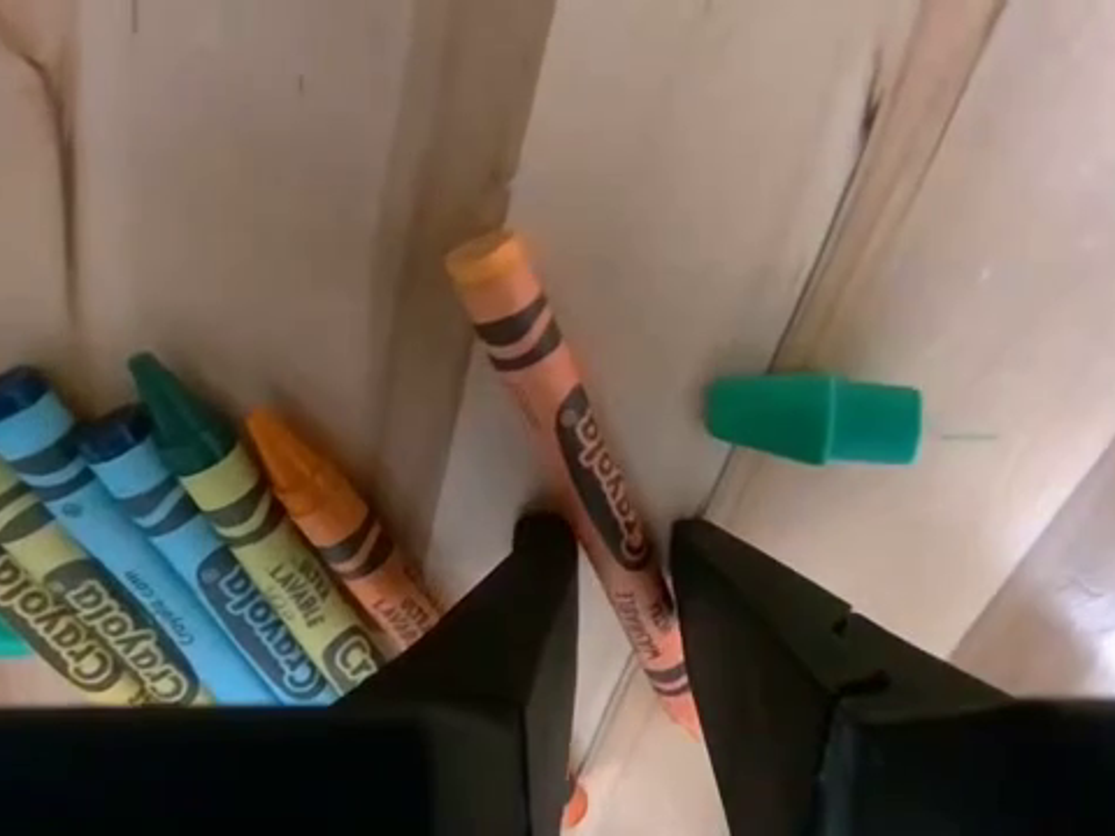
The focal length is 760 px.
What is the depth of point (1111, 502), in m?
0.109
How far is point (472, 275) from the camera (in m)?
0.082
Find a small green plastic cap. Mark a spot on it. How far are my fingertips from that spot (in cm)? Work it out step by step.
Where the fingertips would meet: at (638, 545), depth ≈ 10.9 cm
Small green plastic cap: at (814, 419), depth ≈ 9.0 cm
Ahead = object depth − fingertip depth = 9.0 − 10.9 = -1.9 cm
Right of the fingertips ≈ 1.9 cm
Down from the fingertips ≈ -1.8 cm
Distance = √(ahead² + right² + down²) = √((-1.9)² + 1.9² + (-1.8)²) = 3.2 cm
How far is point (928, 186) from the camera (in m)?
0.084
